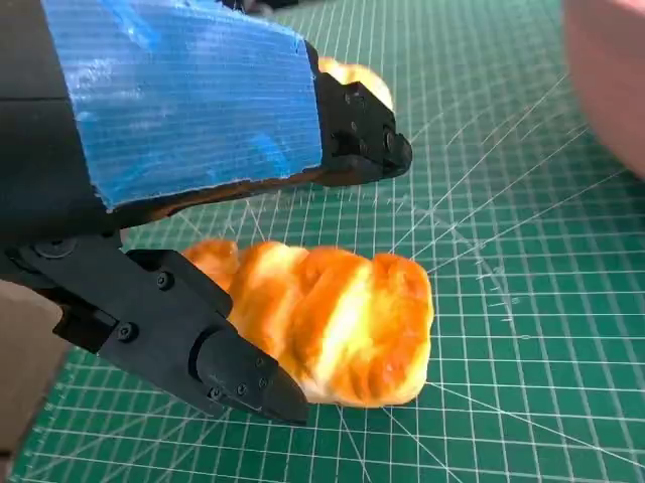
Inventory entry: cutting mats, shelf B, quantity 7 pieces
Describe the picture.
A black robotic gripper with blue tape on it is over a golden-brown bread-like item on a green mat, with another similar item behind and a pink object at the right edge.
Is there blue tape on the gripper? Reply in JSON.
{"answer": "yes"}
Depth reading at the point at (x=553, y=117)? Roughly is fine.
About 222 mm.
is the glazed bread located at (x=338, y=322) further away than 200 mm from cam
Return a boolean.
false
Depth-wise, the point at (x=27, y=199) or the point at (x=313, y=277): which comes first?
Looks like the point at (x=27, y=199).
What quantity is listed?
The listed quantity is 7 pieces.
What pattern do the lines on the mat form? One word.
Grid
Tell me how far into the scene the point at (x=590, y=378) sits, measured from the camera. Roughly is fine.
141 mm from the camera.
